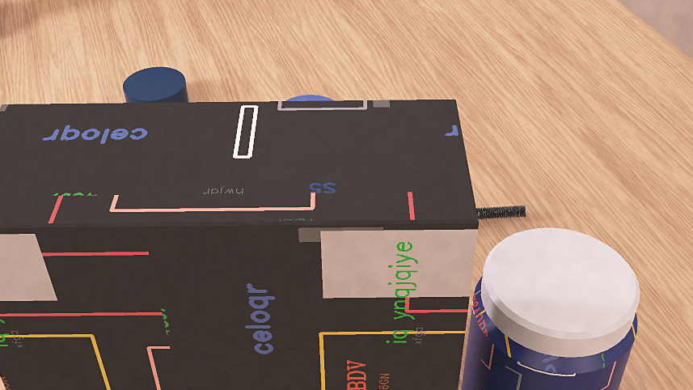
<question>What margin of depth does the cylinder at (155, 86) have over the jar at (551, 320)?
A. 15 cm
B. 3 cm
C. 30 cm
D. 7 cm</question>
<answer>C</answer>
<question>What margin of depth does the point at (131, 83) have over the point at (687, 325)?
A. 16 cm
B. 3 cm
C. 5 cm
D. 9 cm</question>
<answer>A</answer>
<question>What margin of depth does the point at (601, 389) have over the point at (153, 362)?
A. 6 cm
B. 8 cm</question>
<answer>B</answer>
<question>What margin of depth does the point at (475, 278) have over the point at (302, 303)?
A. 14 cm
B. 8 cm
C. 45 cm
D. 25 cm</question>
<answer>D</answer>
